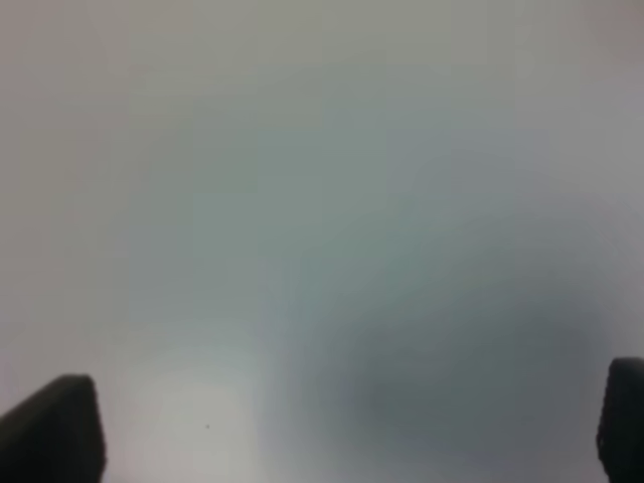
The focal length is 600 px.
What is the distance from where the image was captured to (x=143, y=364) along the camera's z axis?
0.31 meters

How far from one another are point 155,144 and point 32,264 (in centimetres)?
9.0

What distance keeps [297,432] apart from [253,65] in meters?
0.20

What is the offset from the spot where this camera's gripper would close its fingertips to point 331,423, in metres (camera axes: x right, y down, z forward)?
(0.001, 0.057, 0.181)

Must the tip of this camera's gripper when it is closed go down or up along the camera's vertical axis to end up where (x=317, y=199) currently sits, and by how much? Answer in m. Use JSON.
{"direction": "up", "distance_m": 0.055}

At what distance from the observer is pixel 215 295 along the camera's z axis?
316 millimetres

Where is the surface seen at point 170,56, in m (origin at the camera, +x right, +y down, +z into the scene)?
(-0.085, -0.107, 0.346)

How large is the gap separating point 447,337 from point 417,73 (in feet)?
0.48

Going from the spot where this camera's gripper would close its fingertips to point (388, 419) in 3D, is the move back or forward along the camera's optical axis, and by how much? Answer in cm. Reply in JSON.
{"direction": "forward", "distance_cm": 18.1}

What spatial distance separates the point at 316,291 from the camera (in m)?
0.32

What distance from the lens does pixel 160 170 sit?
0.33 metres

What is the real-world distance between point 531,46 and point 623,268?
0.434 ft

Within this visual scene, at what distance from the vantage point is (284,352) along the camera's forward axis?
309mm

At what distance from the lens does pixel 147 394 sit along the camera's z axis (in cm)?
30.5

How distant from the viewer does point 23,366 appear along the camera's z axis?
30.8cm

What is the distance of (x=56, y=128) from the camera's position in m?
0.34

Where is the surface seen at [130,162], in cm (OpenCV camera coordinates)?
(-10.3, -4.5, 33.3)

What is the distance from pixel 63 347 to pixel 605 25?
343mm

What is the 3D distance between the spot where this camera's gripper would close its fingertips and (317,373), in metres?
0.19

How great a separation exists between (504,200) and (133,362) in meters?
0.21

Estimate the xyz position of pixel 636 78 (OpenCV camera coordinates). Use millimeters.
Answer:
(176, -92, 340)

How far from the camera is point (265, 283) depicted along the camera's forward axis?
317 millimetres
